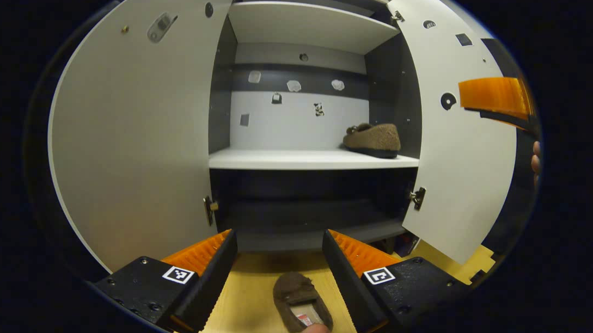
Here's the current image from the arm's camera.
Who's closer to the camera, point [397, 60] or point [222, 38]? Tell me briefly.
The nearer one is point [222, 38].
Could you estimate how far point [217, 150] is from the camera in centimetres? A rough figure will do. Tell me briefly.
About 39cm from the camera.
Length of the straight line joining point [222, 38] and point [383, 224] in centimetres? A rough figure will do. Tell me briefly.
About 65cm apart.
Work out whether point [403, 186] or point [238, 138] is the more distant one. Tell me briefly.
It would be point [238, 138].
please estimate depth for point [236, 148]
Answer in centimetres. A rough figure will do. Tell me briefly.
Around 53cm.
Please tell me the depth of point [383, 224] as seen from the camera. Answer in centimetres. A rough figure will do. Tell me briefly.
Maybe 38cm.
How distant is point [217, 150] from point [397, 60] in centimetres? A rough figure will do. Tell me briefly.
It's about 58cm.
